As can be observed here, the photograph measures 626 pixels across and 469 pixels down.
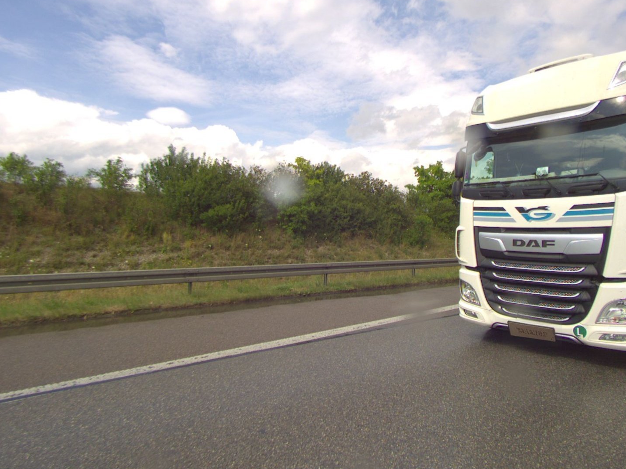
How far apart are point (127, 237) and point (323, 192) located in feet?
33.8

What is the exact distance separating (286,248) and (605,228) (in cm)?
1487

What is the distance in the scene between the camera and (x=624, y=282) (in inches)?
187

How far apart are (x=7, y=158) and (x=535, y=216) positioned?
1753cm

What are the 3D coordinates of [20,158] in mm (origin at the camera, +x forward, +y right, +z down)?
(16296, -10683, -2681)

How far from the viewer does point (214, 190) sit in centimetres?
1883

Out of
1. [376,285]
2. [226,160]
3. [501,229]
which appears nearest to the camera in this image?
[501,229]

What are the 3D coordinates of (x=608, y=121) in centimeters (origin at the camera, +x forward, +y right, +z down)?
(510, 356, -132)

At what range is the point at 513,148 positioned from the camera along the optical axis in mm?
7191

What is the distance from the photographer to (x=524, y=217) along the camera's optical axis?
559 centimetres

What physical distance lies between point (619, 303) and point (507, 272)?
1.32m

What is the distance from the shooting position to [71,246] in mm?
14068

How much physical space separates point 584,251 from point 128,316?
7.61 metres

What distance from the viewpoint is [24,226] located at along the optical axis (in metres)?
14.3

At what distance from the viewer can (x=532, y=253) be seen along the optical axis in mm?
5497

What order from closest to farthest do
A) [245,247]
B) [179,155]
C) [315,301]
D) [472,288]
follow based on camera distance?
[472,288]
[315,301]
[245,247]
[179,155]

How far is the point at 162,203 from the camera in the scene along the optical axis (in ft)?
60.0

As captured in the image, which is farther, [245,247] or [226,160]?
[226,160]

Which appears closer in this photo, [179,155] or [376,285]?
[376,285]

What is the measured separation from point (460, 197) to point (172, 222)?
1352 cm

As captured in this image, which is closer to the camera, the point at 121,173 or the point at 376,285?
the point at 376,285

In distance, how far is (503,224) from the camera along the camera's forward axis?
228 inches

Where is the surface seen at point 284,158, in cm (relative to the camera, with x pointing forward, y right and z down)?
(2325, -152, -392)
